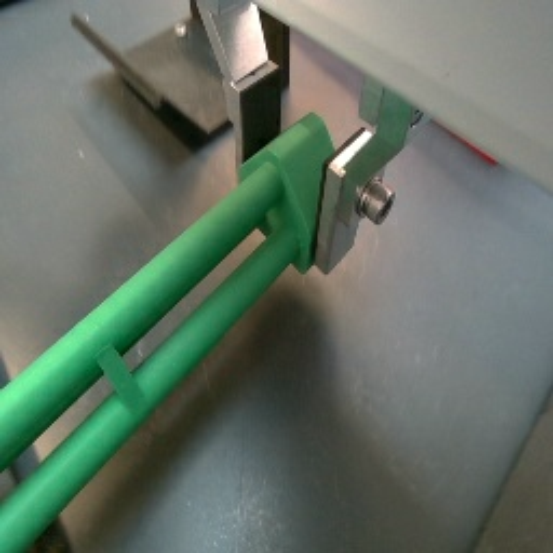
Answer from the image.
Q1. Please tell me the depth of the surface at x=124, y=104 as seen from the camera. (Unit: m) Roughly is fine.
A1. I'd estimate 0.25m.

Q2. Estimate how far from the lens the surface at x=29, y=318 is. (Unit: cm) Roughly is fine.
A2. 16cm or so.

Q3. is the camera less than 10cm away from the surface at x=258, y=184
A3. no

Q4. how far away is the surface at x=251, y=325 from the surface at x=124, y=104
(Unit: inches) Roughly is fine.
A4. About 7in apart.

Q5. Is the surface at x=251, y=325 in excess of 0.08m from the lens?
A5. yes

